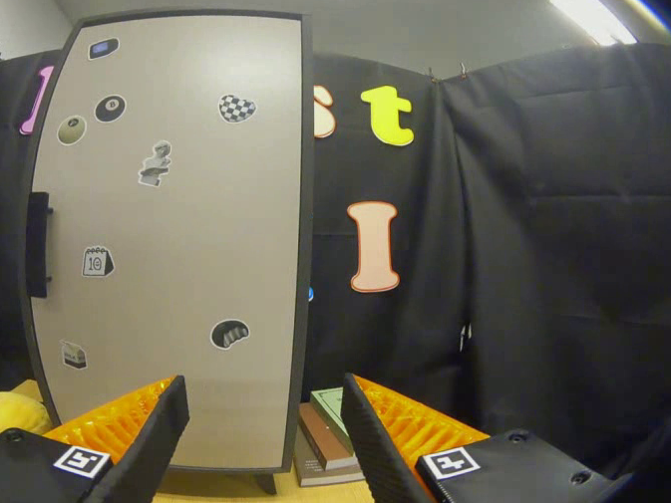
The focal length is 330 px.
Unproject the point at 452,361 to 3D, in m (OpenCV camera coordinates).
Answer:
(0.369, 0.369, 0.873)

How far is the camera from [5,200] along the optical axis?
546 mm

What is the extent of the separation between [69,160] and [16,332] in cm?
72.7

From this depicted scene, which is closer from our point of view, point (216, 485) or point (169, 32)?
point (169, 32)

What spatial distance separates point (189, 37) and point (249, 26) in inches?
3.47

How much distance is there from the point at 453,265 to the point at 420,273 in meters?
0.11

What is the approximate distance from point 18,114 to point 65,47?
742 mm

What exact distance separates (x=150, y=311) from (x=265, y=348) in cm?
15.4

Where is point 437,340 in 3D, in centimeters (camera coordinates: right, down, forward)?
(31.4, 29.4, 88.6)

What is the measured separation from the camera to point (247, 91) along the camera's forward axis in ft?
1.13

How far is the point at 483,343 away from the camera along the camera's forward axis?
2.553 feet

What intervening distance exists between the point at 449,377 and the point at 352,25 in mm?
1443

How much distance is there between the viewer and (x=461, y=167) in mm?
905

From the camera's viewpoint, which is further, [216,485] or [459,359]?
[459,359]

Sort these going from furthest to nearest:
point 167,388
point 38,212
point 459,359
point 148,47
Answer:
point 459,359 → point 148,47 → point 38,212 → point 167,388

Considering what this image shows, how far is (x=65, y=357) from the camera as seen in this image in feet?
0.95

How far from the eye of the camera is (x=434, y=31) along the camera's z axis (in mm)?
912

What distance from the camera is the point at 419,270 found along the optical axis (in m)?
0.95

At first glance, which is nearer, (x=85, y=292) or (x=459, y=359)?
(x=85, y=292)

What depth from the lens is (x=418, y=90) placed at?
102.3cm

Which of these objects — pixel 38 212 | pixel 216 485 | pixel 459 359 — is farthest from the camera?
pixel 459 359

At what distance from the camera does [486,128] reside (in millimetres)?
815

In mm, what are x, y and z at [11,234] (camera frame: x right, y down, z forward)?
(-912, -56, 550)
